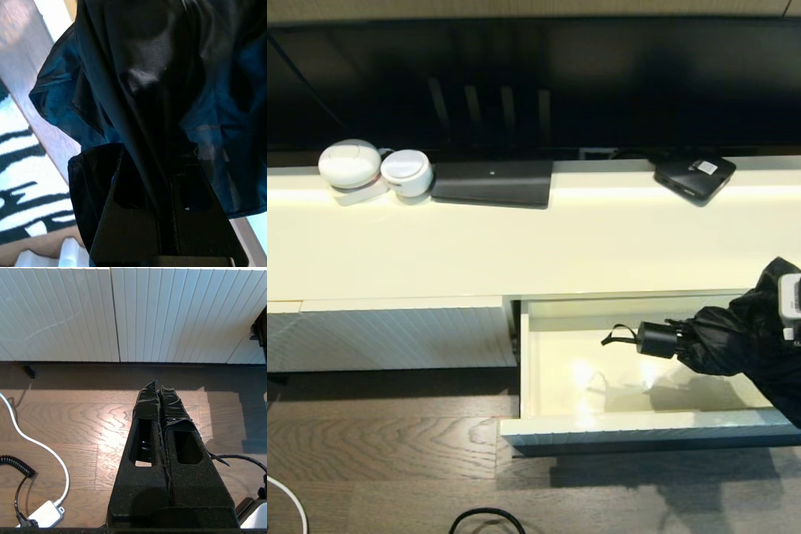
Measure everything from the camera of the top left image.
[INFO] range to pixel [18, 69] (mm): 626
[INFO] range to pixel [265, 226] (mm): 404
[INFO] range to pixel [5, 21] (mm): 569
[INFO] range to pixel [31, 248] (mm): 974
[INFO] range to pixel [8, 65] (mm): 618
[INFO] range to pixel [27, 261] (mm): 967
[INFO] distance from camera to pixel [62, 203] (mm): 863
